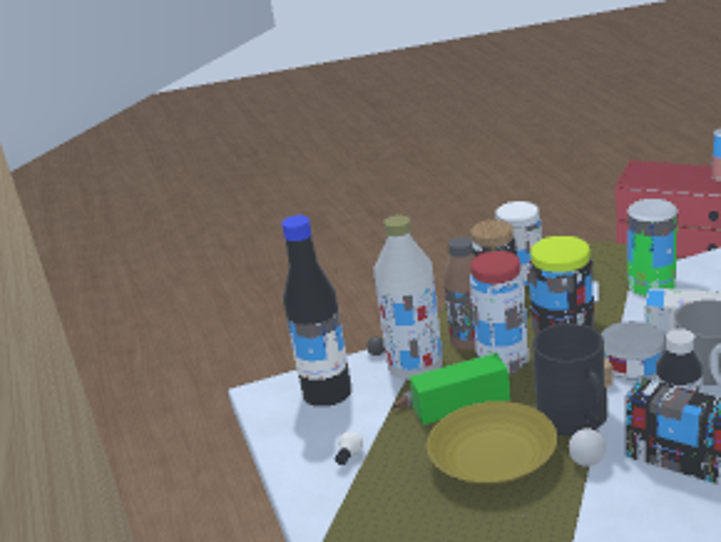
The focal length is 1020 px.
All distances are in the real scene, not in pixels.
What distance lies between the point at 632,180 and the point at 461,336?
156.7 centimetres

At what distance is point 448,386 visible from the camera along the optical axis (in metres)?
1.16

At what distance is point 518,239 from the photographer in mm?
1384

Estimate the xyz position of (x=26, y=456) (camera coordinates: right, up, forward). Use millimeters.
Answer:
(-184, -104, 601)

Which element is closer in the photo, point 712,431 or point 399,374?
point 712,431

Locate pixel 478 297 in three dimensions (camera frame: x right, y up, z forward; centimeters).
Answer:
(13.9, -3.0, 119.3)

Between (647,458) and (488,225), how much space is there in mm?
430

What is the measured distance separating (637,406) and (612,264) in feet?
1.49

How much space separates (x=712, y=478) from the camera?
1.00m

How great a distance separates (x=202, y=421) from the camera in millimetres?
2837

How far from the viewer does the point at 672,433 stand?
1012mm

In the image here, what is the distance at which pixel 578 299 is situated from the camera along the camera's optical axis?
1.25 m

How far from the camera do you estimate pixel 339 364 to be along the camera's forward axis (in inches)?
47.92

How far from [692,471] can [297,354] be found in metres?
0.47

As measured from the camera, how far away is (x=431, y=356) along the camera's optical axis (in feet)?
4.10
